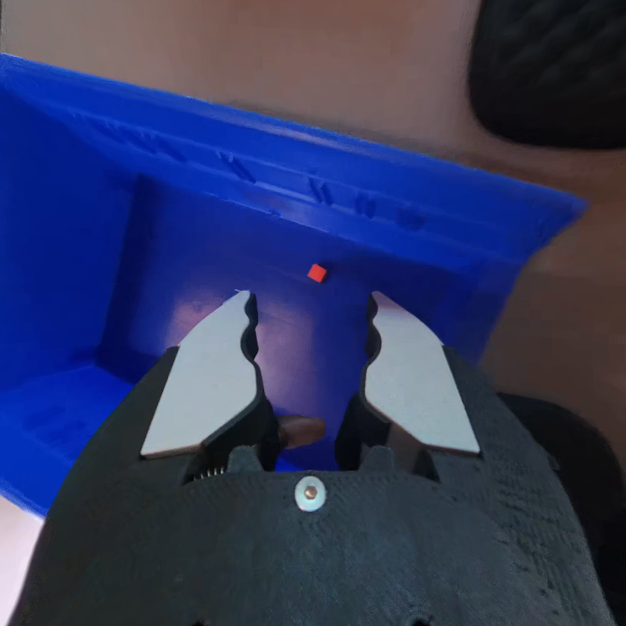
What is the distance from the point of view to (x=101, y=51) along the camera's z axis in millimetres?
224

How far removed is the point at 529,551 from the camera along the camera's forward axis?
0.04m

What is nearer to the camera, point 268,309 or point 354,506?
point 354,506

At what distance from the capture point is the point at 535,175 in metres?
0.16

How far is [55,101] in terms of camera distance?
13.7cm

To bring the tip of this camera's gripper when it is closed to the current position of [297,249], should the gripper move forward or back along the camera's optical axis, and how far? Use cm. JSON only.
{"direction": "forward", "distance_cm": 5.6}

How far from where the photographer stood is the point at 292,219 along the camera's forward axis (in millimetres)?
195

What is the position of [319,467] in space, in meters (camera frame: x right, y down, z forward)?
(0.005, 0.123, 0.210)

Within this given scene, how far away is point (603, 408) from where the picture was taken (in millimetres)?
165

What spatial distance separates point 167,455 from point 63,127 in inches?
8.78

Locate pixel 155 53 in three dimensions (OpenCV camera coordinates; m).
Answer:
(-0.128, -0.212, 0.214)

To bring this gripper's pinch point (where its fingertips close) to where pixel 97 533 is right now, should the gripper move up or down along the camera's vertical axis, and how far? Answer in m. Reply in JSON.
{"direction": "down", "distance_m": 0.050}

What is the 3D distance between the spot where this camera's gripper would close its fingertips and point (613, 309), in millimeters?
185

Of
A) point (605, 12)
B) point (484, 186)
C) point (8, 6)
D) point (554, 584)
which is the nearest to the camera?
point (554, 584)

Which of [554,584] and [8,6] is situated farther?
[8,6]

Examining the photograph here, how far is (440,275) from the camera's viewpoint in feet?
0.58

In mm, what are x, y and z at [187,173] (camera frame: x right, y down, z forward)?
(-85, -95, 178)

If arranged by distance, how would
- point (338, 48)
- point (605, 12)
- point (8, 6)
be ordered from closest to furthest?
1. point (605, 12)
2. point (338, 48)
3. point (8, 6)

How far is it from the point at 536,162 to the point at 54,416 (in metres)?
0.37

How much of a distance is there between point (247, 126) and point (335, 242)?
104 mm

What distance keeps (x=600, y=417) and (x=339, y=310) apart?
7.00 inches

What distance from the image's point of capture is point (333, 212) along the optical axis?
15.2 centimetres

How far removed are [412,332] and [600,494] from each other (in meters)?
0.17

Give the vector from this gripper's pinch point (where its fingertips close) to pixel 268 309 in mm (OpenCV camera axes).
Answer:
(-35, 7, 66)

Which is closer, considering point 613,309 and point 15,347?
point 613,309

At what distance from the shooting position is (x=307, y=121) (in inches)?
7.57

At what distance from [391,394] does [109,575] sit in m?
0.07
